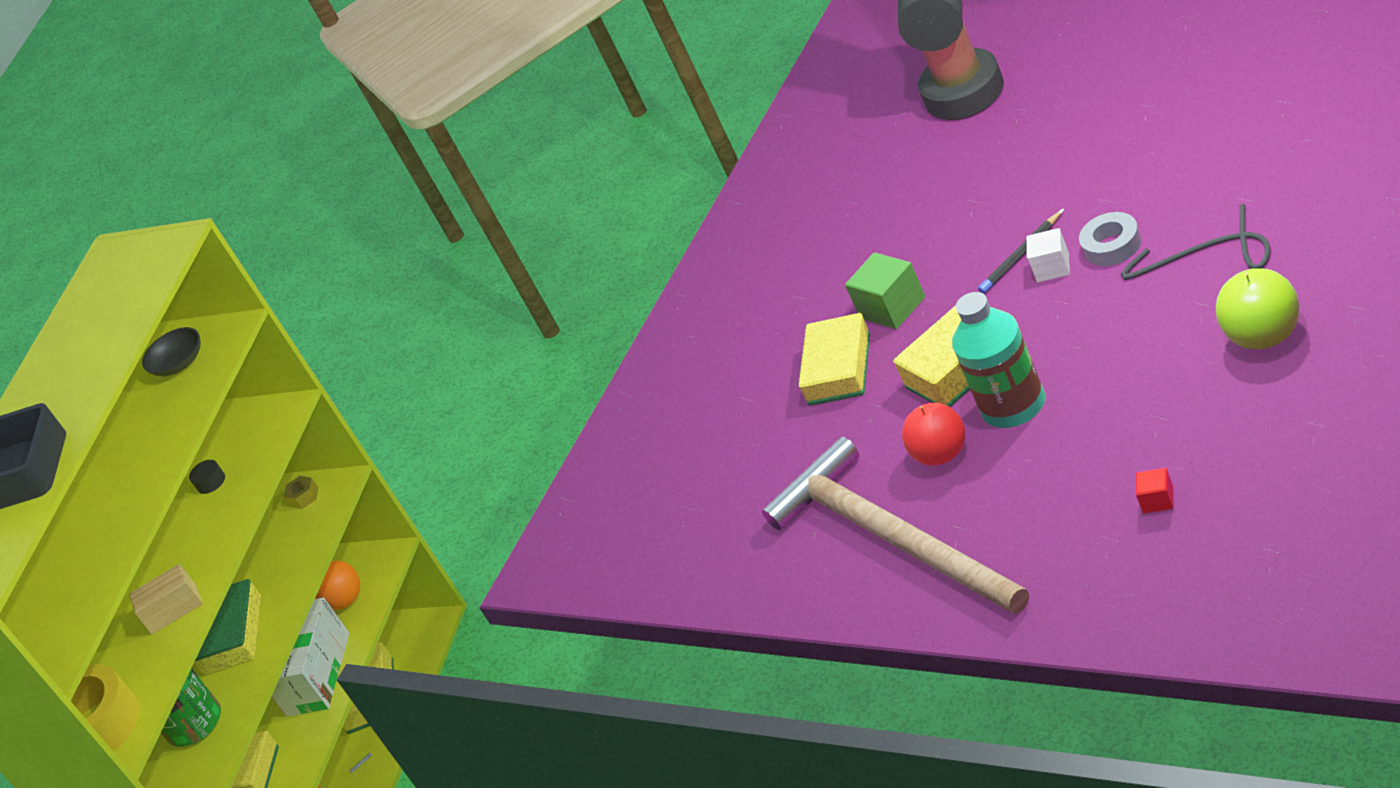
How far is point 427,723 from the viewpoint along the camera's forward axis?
232.0cm

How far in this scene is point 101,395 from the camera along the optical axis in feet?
9.311

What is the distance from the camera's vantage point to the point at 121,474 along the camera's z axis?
2.972 metres

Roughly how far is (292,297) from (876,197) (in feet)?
5.689

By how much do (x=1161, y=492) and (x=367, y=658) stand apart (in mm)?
1360

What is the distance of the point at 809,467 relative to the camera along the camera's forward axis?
2.418 metres

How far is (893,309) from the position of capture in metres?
2.543

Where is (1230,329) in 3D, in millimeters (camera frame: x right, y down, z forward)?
(495, -60, 2309)

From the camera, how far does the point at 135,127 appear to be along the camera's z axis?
486.2 cm

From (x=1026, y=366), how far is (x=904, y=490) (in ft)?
0.548

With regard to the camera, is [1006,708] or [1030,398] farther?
[1006,708]

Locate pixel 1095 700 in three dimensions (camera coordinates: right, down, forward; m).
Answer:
(0.470, 0.364, 2.940)

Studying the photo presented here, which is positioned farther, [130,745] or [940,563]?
[130,745]

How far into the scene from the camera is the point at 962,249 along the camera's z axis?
260.9cm

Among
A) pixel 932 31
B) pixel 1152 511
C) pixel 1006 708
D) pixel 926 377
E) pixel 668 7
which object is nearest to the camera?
pixel 1152 511

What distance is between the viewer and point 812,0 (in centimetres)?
426.6

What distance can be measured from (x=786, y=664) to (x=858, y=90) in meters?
0.760
